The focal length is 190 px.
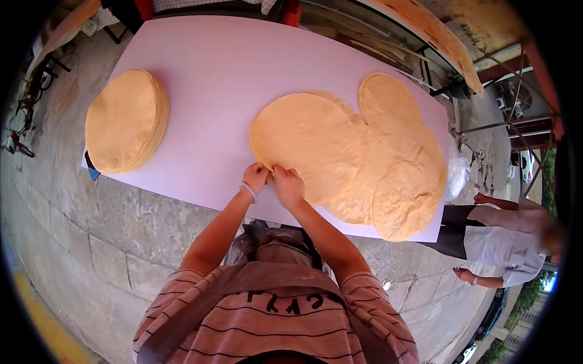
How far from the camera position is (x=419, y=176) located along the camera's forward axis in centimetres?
66.0

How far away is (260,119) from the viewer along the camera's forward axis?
0.554 m

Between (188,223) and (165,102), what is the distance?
92.9cm

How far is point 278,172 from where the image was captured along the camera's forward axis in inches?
19.31

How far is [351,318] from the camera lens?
0.647 feet

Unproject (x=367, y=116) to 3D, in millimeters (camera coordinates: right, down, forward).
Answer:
(314, -254, 632)

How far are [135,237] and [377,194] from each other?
168.7 centimetres

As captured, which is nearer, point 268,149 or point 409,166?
point 268,149

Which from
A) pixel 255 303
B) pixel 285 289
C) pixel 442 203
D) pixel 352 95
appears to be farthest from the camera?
pixel 442 203

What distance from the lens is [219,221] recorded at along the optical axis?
39.7 cm

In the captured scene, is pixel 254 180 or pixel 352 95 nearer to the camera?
pixel 254 180

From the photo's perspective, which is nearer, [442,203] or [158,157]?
[158,157]

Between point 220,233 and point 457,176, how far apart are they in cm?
156.9

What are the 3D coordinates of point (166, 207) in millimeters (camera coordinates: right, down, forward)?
(-877, 176, 1189)

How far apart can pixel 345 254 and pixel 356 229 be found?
0.290 meters

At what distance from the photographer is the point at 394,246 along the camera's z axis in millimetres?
1456

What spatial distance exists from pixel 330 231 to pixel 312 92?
453mm

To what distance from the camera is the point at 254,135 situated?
0.551 meters

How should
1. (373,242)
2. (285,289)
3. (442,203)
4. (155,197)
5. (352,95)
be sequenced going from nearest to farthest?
(285,289) < (352,95) < (442,203) < (155,197) < (373,242)

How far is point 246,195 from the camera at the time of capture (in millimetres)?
457

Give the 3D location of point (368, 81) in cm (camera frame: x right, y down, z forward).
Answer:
(35.0, -42.6, 64.2)

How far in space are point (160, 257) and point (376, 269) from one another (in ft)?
6.344

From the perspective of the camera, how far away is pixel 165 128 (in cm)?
51.0
